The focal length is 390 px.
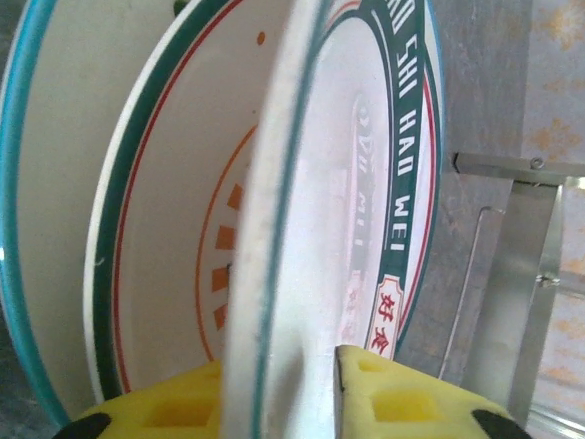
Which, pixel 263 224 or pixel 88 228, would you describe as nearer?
pixel 263 224

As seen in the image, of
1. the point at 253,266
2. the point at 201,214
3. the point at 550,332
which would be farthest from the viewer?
the point at 550,332

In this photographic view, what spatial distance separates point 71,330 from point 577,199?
63.6 centimetres

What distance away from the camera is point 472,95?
316mm

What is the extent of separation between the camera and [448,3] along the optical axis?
0.25m

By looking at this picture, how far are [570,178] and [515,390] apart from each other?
0.40 meters

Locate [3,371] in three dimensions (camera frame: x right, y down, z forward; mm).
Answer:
(-63, 33, 85)

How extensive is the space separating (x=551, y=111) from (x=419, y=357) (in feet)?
1.23

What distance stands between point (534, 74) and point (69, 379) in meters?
0.56

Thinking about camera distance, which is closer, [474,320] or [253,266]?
[253,266]

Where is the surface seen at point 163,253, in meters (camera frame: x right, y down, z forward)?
(-0.030, 0.008, 0.092)

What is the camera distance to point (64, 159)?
7.4cm

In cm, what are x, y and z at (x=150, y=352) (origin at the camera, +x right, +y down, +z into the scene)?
(-3.3, 3.1, 9.2)

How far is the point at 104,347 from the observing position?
8.0cm

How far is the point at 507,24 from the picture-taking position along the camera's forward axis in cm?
36.6

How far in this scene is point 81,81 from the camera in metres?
0.07

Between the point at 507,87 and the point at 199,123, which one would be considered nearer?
the point at 199,123

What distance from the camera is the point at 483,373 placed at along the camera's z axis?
26.3 centimetres

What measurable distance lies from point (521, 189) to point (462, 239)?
0.09 metres

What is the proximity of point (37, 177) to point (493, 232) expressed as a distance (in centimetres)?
32.0

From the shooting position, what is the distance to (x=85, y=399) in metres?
0.08

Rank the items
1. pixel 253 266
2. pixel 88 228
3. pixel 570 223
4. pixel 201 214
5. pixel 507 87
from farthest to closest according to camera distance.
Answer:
pixel 570 223, pixel 507 87, pixel 201 214, pixel 88 228, pixel 253 266

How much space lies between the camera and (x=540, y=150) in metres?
0.52
